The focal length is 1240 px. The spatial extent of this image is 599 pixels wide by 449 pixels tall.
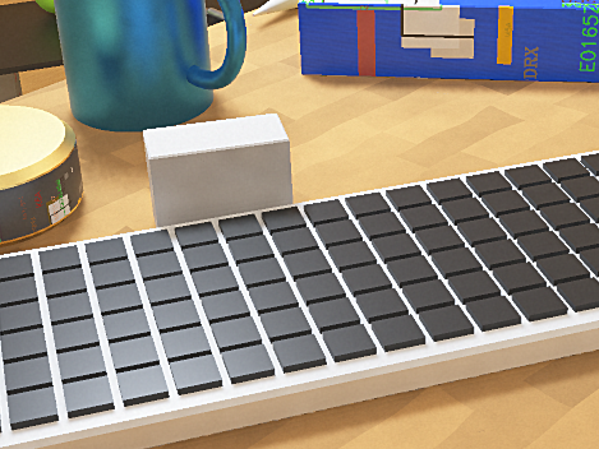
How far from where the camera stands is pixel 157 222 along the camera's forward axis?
544 millimetres

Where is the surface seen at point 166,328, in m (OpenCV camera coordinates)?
(-0.050, 0.039, 0.466)

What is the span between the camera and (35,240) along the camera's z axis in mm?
560

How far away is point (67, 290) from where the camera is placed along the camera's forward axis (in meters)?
0.49

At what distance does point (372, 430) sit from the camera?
0.43 m

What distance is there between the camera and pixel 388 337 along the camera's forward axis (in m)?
0.45

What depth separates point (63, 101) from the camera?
691mm

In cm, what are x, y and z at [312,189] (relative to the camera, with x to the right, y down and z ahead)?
(0.6, -1.7, 58.9)

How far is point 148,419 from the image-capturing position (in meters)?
0.43

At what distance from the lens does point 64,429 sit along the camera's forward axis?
1.385 feet

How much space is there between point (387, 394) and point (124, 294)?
4.45 inches

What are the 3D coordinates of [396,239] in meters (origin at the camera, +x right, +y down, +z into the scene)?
(0.040, 0.006, 0.513)

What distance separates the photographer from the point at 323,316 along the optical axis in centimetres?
46.6
